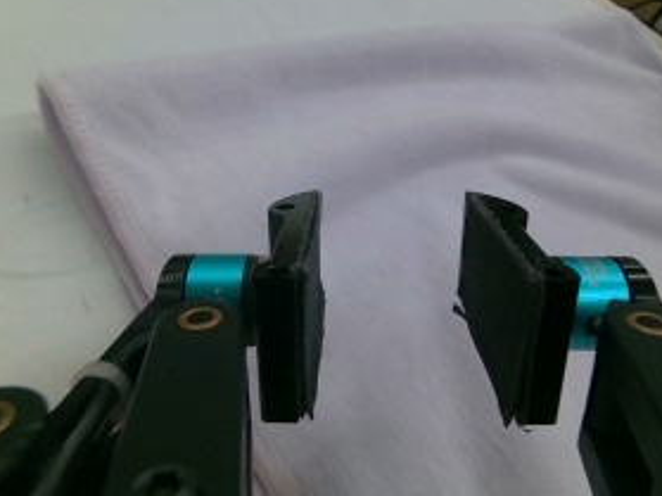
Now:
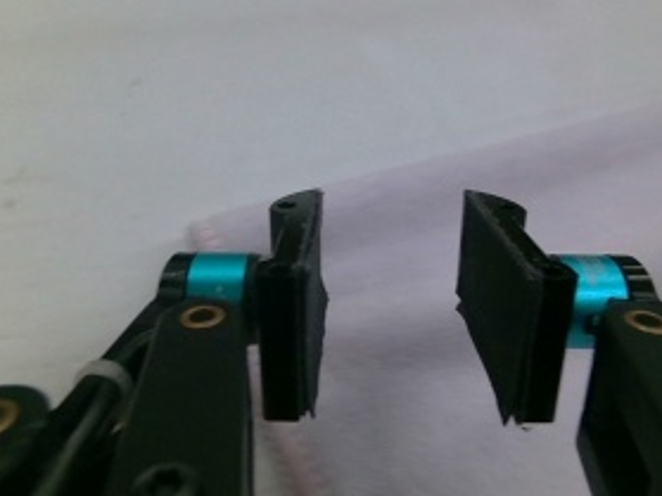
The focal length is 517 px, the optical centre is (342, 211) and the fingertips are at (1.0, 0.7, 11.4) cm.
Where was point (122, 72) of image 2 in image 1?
out of view
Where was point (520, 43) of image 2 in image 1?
out of view
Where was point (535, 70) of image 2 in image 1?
[364, 1]
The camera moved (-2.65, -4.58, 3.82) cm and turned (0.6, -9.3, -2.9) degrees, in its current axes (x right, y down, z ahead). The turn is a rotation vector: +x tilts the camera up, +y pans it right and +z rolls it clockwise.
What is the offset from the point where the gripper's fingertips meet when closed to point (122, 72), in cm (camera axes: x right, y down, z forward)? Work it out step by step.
Same point in image 1: out of view, so can't triangulate
Estimated depth ≈ 18.4 cm
Right of the camera = (x − centre x) × depth ÷ focal length = (122 − 342) × 18.4 ÷ 517 = -7.8 cm
Down from the camera = (y − centre y) × depth ÷ focal length = (72 − 211) × 18.4 ÷ 517 = -4.9 cm
Offset = (right, down, depth) − fingertips = (-7.8, -4.9, 18.4) − (1.0, 0.7, 11.4) = (-8.8, -5.6, 7.0) cm
Would the fingertips close on that exact spot? no
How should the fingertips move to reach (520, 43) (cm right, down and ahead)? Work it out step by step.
Same point in image 1: out of view, so can't triangulate
Estimated depth ≈ 26.5 cm
Right of the camera = (x − centre x) × depth ÷ focal length = (520 − 342) × 26.5 ÷ 517 = 9.1 cm
Down from the camera = (y − centre y) × depth ÷ focal length = (43 − 211) × 26.5 ÷ 517 = -8.6 cm
Offset = (right, down, depth) − fingertips = (9.1, -8.6, 26.5) − (1.0, 0.7, 11.4) = (8.1, -9.3, 15.1) cm
Would the fingertips close on that exact spot? no
